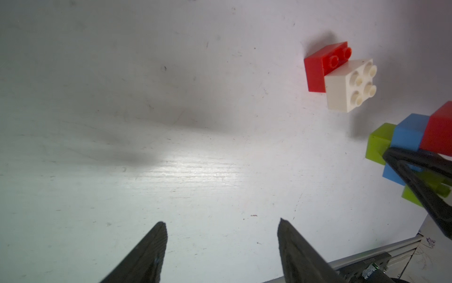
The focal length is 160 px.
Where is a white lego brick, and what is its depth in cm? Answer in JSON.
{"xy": [350, 87], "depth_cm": 13.1}
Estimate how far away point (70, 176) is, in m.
0.11
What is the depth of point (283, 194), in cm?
19.5
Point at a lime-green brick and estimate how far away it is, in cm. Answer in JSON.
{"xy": [379, 143], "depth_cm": 18.4}
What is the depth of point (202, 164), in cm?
14.4
